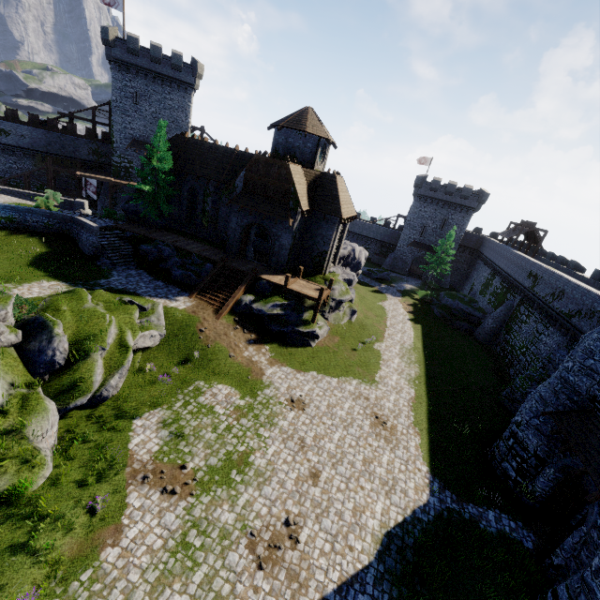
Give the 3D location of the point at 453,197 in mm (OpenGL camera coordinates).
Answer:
(25898, 17345, -50688)

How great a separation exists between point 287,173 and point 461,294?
30.0 meters

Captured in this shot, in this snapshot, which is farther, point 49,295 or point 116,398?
point 49,295

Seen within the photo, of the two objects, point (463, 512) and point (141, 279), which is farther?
point (141, 279)

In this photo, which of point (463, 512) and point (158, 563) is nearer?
point (158, 563)

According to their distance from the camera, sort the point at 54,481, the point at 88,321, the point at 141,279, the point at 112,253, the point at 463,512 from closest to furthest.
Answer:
the point at 54,481 → the point at 463,512 → the point at 88,321 → the point at 141,279 → the point at 112,253

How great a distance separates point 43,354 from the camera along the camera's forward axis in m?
13.9

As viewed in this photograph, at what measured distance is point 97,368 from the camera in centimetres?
1488

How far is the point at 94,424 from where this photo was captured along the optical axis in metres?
13.9

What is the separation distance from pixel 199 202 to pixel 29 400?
932 inches

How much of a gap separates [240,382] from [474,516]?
1405cm

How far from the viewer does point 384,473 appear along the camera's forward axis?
50.2ft

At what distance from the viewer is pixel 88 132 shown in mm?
42031

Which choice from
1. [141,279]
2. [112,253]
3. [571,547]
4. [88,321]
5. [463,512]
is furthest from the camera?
[112,253]

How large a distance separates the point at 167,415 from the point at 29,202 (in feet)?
94.3

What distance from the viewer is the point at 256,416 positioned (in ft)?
54.5

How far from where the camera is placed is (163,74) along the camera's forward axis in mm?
39938

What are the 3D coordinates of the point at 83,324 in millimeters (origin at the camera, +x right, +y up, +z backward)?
(-11728, -1348, -16281)

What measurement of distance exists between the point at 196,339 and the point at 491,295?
129 feet

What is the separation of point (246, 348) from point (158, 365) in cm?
574

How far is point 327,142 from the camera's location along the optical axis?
2703 centimetres

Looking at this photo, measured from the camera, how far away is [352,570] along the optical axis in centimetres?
1116

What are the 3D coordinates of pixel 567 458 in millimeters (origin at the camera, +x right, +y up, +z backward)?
(12804, -7602, -14352)
